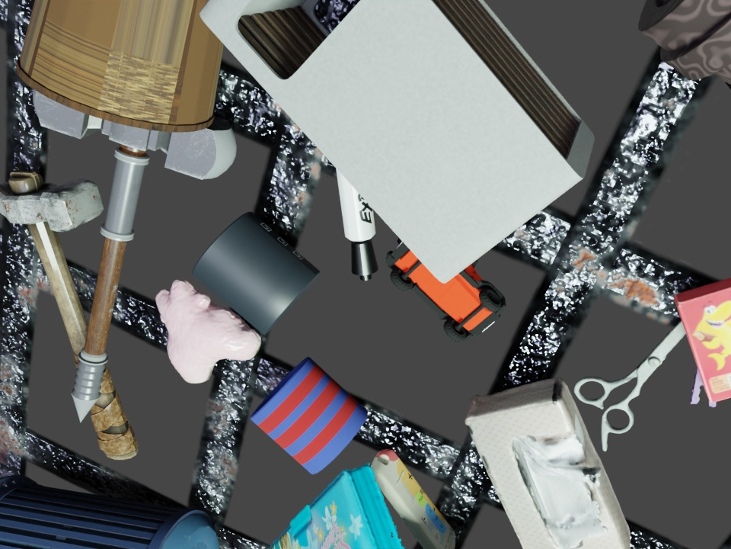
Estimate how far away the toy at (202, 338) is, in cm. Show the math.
Opposite edges: (161, 290), (243, 361)
Actual size across the view ≈ 9.9 cm
Size in the image = √((243 - 161)² + (361 - 290)²) = 108 px
Focal length ≈ 700 px
Distance from the camera = focal length × actual size / size in the image = 700 × 9.9 / 108 = 64.2 cm
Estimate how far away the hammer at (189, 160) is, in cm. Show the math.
Opposite edges: (37, 90), (81, 419)
Actual size across the view ≈ 28.6 cm
Size in the image = √((81 - 37)² + (419 - 90)²) = 332 px
Distance from the camera = focal length × actual size / size in the image = 700 × 28.6 / 332 = 60.3 cm
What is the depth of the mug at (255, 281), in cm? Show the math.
Opposite edges: (215, 239), (290, 304)
Actual size across the view ≈ 8.6 cm
Size in the image = √((290 - 215)² + (304 - 239)²) = 99 px
Distance from the camera = focal length × actual size / size in the image = 700 × 8.6 / 99 = 60.8 cm
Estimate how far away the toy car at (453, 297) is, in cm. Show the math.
Opposite edges: (399, 241), (488, 327)
Actual size across the view ≈ 9.9 cm
Size in the image = √((488 - 399)² + (327 - 241)²) = 124 px
Distance from the camera = focal length × actual size / size in the image = 700 × 9.9 / 124 = 55.9 cm
